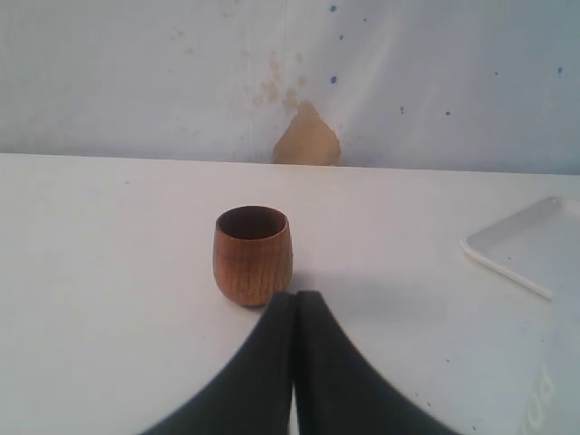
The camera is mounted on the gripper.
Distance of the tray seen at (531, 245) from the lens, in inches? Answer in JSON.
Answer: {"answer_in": 20.3}
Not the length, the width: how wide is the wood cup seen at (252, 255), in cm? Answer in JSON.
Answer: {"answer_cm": 7.1}
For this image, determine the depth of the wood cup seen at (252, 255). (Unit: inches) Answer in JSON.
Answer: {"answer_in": 14.8}
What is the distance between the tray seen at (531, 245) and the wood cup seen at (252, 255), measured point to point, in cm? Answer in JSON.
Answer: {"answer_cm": 33.9}
